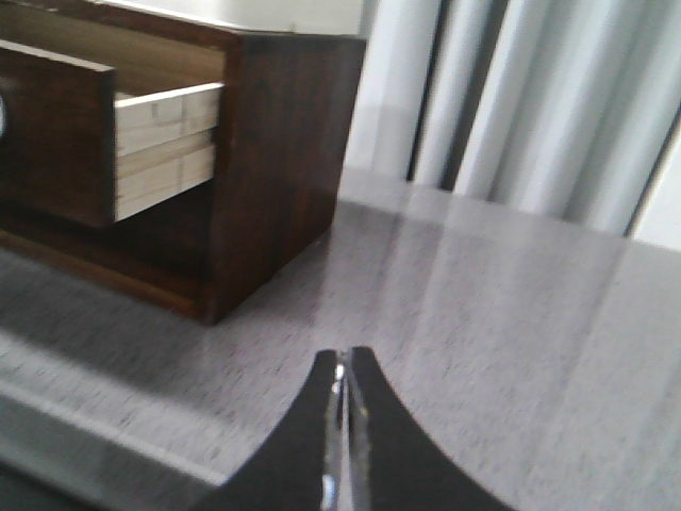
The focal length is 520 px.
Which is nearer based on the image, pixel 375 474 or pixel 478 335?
pixel 375 474

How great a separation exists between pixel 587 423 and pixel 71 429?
33.8cm

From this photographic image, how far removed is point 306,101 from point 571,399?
0.314 metres

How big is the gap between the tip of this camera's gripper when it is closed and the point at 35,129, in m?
0.227

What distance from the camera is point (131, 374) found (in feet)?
1.116

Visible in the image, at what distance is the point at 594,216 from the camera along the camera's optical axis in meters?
0.791

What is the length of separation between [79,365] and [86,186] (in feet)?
0.454

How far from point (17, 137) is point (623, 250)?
0.710 meters

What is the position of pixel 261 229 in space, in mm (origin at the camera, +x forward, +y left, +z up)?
(425, 68, 12)

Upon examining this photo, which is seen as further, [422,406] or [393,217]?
[393,217]

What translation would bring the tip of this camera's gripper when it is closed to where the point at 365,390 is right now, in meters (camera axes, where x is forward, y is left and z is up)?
(-0.026, -0.003, 0.006)

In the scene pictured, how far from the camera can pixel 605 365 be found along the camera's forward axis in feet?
1.471

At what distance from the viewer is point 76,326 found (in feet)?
1.223

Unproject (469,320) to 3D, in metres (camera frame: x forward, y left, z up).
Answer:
(0.476, -0.114, -0.070)

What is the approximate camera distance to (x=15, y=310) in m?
0.377

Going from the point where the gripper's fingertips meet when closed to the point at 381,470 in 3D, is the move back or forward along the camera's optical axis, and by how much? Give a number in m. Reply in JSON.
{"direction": "back", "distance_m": 0.048}

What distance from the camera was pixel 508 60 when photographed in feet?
2.407

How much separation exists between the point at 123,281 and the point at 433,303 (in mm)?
272

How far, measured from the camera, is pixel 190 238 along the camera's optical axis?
0.379m

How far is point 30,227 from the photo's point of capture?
42.4 cm

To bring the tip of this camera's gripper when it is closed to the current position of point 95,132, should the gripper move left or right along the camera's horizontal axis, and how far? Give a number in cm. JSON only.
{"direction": "left", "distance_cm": 11.9}

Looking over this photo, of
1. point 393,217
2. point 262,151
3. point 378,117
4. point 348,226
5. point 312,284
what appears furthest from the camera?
point 378,117

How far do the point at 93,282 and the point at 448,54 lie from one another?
57.9cm

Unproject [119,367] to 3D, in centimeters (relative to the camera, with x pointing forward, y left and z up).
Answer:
(34.3, 14.7, -8.1)

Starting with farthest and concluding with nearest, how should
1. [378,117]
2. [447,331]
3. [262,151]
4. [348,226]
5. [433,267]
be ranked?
[378,117] > [348,226] > [433,267] > [447,331] > [262,151]

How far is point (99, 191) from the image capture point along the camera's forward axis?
26.0 centimetres

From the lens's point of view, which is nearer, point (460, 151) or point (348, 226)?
point (348, 226)
